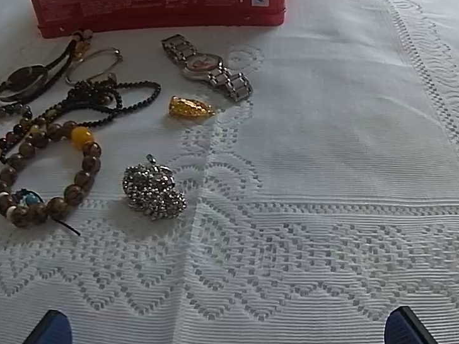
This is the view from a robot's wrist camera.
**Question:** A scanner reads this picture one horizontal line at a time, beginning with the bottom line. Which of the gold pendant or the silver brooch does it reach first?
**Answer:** the silver brooch

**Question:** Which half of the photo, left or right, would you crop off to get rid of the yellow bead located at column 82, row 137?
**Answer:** left

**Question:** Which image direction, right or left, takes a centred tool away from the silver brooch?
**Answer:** right

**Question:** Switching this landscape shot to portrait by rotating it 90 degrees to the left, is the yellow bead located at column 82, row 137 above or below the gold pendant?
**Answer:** below

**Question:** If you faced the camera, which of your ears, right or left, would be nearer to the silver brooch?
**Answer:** right

